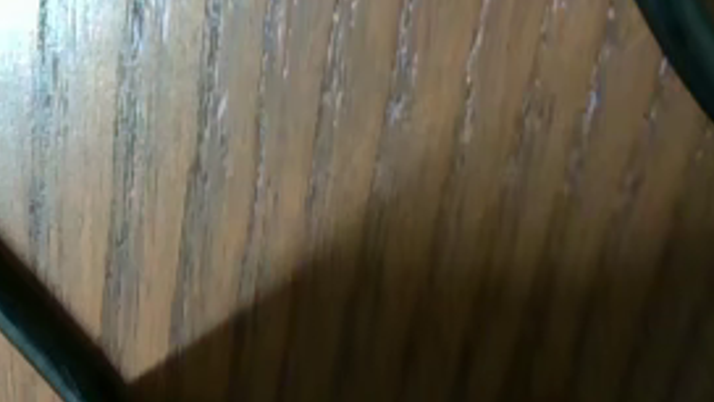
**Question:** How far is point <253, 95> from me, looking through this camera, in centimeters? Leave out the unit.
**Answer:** 8.3

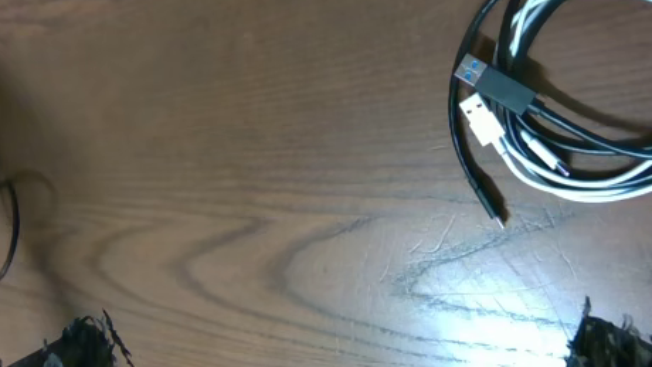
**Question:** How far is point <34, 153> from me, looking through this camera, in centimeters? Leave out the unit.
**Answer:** 44.4

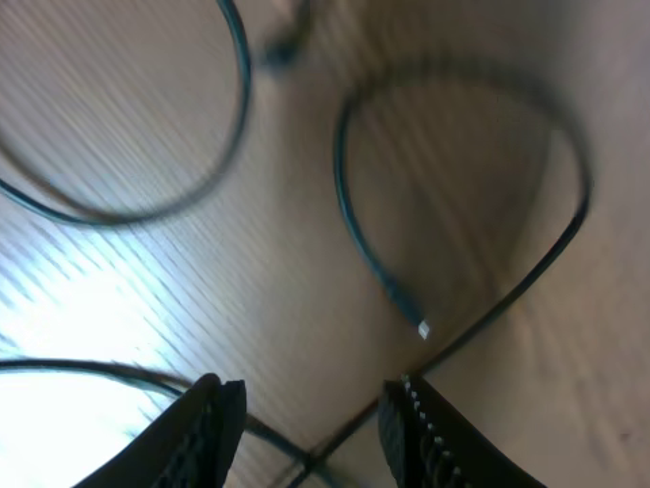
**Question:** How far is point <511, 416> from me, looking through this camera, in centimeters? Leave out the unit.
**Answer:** 27.0

